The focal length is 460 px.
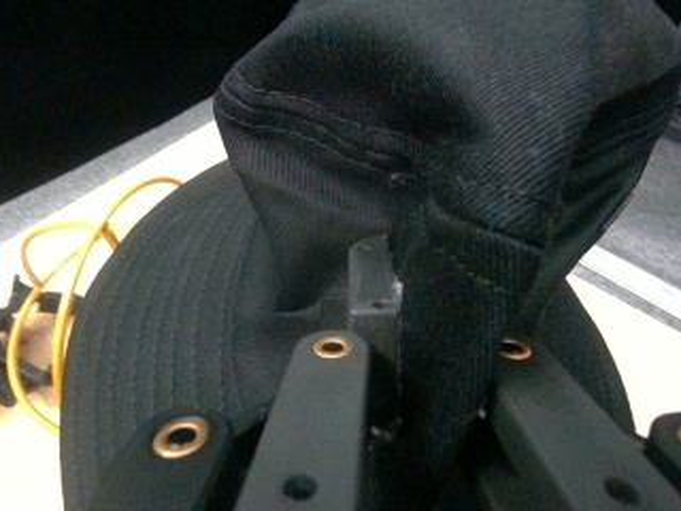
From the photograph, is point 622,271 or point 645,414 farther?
point 622,271

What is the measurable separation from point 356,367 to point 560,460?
1.14 inches

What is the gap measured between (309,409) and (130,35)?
179.3 centimetres

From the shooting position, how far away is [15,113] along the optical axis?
1411 millimetres

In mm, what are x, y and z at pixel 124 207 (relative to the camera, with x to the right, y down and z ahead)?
(-284, -63, 611)

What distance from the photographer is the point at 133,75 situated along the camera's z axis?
1.613 m

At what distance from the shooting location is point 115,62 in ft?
5.071

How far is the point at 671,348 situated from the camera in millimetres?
441

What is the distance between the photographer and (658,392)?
415 mm

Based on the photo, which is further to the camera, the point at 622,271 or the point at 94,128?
the point at 94,128

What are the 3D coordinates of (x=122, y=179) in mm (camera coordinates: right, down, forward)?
(-305, -106, 649)

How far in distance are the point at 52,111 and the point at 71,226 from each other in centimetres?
116.9

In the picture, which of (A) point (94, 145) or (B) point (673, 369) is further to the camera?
(A) point (94, 145)

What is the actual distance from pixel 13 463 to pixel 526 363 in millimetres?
484

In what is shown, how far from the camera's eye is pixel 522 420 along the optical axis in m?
0.060

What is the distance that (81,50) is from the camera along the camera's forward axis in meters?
1.450

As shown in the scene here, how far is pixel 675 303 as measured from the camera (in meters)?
0.945

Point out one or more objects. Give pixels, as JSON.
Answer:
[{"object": "wire stand", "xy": [69, 288]}]
